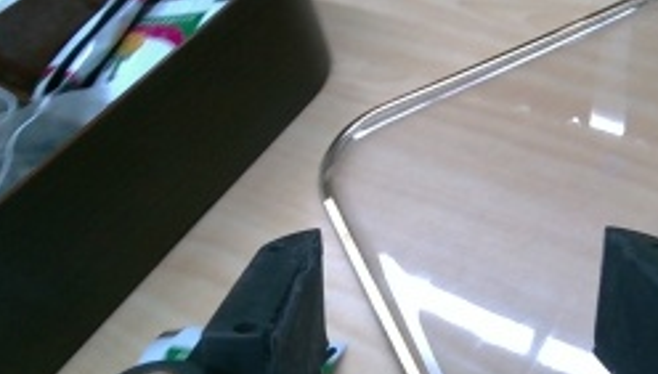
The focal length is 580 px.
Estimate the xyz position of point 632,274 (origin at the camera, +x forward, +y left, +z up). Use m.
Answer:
(0.081, -0.046, -0.013)

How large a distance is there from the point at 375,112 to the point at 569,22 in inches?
4.08

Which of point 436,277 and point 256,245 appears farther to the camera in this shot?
point 256,245

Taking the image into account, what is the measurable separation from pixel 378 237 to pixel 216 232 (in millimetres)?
68

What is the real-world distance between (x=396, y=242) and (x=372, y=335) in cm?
3.8

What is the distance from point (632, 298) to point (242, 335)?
5.7cm

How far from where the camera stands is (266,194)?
24.6cm

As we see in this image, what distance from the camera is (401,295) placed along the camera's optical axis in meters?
0.197

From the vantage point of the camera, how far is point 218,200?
251 mm

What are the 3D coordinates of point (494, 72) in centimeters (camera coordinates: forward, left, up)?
(25.8, -7.5, 5.2)

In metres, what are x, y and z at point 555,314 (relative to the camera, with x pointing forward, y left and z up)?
(0.176, -0.073, -0.041)

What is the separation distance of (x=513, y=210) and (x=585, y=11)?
0.125m

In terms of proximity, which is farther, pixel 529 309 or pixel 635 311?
pixel 529 309

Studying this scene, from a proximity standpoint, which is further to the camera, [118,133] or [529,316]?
[118,133]

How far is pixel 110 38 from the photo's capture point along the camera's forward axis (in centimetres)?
26.5

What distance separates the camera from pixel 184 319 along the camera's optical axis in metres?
0.216

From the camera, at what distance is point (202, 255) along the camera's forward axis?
23.4 cm

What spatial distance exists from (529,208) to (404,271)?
52 mm

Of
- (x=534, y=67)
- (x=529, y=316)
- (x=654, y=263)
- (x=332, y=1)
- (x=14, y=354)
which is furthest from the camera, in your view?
(x=332, y=1)

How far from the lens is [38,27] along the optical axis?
0.986ft

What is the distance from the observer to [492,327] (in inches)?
7.06

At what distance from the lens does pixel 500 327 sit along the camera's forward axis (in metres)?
0.179

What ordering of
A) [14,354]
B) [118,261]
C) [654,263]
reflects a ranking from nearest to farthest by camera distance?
1. [654,263]
2. [14,354]
3. [118,261]
